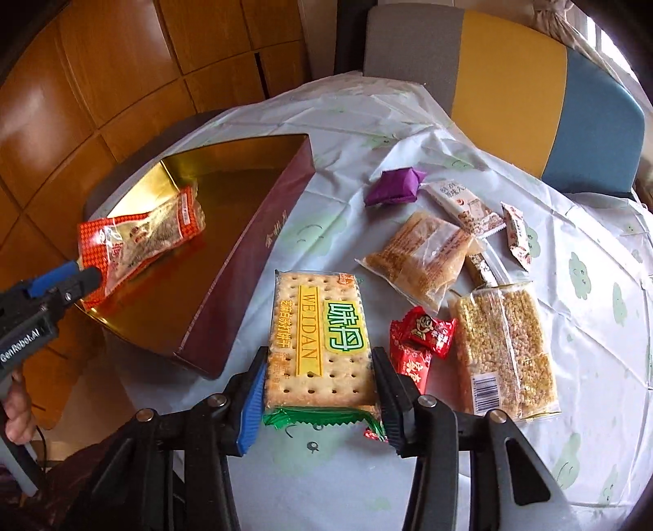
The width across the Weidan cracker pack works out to 44 millimeters.
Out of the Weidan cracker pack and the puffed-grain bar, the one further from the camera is the puffed-grain bar.
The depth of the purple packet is 232 millimeters.
